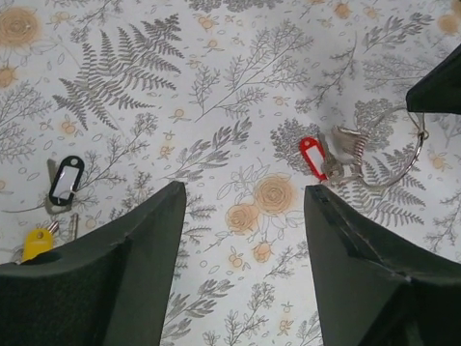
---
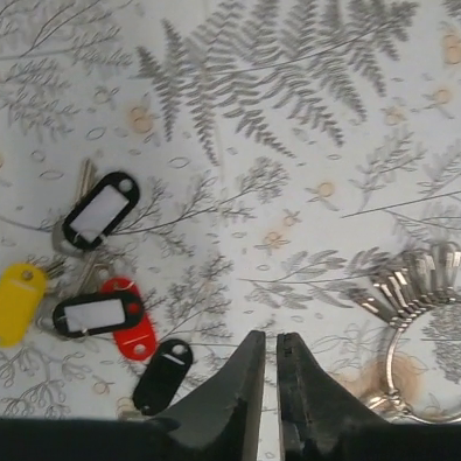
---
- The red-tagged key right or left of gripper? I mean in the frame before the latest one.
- right
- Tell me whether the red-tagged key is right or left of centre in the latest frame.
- left
